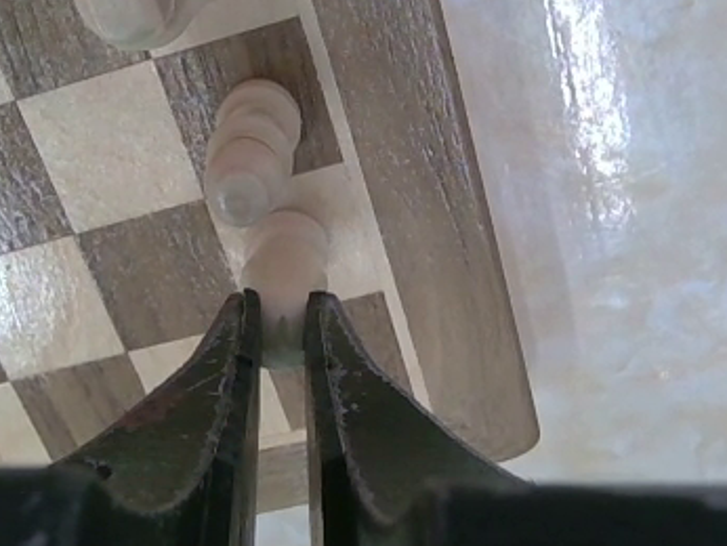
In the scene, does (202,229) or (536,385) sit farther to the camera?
(536,385)

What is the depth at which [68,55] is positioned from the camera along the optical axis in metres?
0.154

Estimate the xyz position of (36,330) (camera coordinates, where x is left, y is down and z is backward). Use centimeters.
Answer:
(7.4, 1.3, -18.3)

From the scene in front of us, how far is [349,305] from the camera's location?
0.595 ft

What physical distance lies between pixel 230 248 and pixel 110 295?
1.16 inches

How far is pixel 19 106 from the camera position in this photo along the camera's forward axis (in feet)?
0.520

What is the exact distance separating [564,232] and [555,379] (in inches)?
1.67

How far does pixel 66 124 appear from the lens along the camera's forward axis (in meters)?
0.160

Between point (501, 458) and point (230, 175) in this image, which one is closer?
point (230, 175)

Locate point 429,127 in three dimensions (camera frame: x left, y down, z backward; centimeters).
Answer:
(-1.3, -2.9, -16.3)

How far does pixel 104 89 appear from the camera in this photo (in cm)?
15.7

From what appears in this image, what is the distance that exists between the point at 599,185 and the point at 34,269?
130 mm

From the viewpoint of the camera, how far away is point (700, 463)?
235 mm

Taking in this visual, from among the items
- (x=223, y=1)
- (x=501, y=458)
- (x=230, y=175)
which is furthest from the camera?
(x=501, y=458)

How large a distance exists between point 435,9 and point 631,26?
0.052 metres

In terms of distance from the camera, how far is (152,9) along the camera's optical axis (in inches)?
3.95

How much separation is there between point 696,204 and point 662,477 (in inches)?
3.24

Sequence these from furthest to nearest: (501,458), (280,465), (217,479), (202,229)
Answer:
(501,458), (202,229), (280,465), (217,479)

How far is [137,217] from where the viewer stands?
0.558 feet

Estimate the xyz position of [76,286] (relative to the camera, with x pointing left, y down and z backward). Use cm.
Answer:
(6.3, 0.3, -17.8)

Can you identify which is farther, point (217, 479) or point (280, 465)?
point (280, 465)

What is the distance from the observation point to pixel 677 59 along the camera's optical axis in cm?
18.2

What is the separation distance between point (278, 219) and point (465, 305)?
0.045 metres
